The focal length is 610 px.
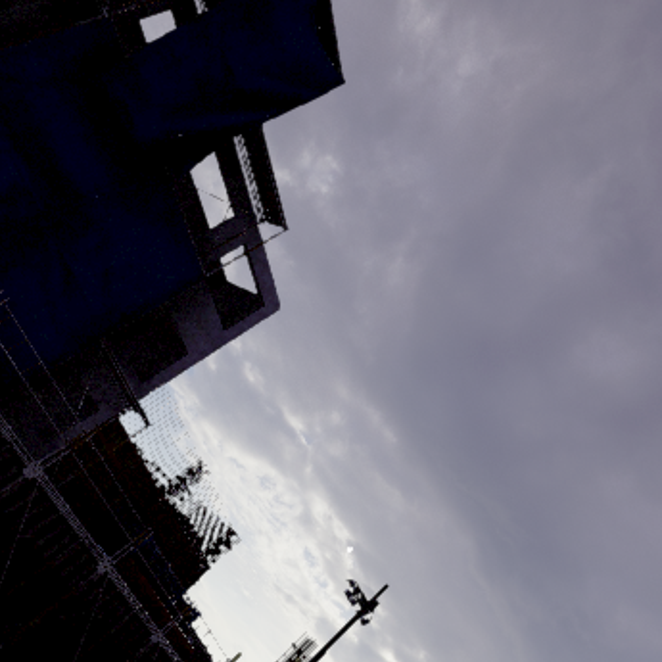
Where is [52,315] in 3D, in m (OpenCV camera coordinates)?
(-8.30, -0.33, 18.77)

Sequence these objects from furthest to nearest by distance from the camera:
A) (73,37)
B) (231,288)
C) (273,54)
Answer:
1. (231,288)
2. (273,54)
3. (73,37)

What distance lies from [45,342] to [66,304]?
4.33 feet

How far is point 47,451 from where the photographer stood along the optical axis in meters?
21.7

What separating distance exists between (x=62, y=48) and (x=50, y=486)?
1123cm

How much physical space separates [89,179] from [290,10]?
8559mm

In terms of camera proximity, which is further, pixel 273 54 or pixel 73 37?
pixel 273 54

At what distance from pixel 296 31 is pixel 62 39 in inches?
300

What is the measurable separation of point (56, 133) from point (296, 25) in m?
8.66

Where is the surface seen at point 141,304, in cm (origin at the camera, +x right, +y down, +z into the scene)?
(-625, -75, 2066)

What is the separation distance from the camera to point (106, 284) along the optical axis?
64.6 ft

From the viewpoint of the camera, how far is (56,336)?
62.3 ft

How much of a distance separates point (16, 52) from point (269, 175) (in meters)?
8.91

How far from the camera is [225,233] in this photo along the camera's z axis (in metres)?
24.3

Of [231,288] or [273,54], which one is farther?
[231,288]

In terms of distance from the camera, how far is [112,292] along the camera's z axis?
65.2ft

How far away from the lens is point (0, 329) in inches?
703

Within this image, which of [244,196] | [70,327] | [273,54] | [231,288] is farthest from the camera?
[231,288]

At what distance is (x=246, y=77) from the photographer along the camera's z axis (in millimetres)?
20691

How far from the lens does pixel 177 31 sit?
61.5 feet

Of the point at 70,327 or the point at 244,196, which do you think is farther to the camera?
the point at 244,196

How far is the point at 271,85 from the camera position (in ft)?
69.9

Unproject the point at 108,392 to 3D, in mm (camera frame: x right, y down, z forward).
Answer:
(-8191, 2390, 22717)
